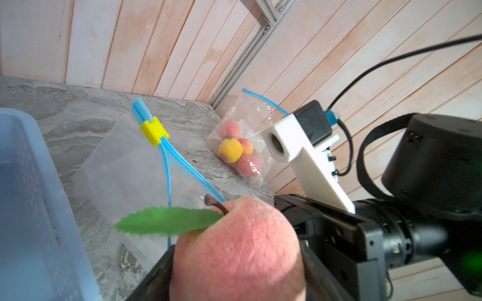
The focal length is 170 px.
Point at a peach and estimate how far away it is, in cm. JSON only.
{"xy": [238, 260], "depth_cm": 6.9}
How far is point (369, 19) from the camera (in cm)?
46.5
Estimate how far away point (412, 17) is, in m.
0.431
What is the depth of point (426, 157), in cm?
12.4
